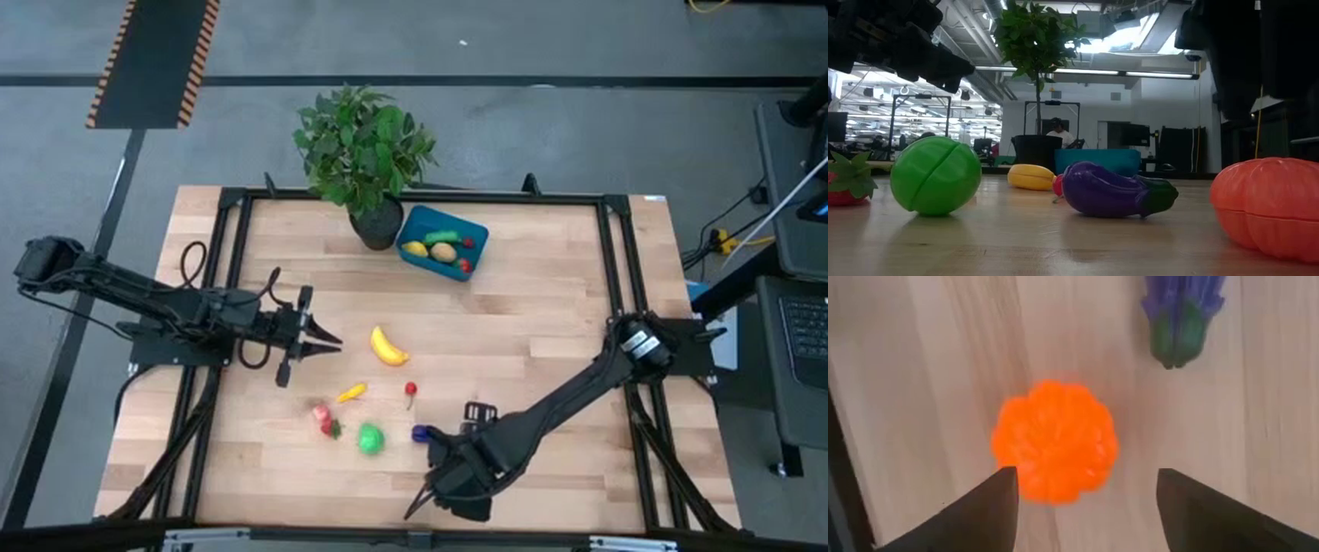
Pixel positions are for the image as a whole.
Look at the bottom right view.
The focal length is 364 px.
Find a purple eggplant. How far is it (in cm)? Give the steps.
Location: (1188, 283)
Edge pixels: (1144, 297), (1224, 298)
Size in pixels = sqrt((1224 - 1144)^2 + (298 - 297)^2) = 80 px
Real size: about 2.9 cm
Depth = focal length * real size / size in pixels = 364 * 2.9 / 80 = 13.2 cm
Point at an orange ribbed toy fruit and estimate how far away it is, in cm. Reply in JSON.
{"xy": [1055, 439], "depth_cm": 13.4}
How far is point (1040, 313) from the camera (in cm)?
15.8
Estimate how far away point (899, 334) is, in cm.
16.2
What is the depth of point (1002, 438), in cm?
14.1
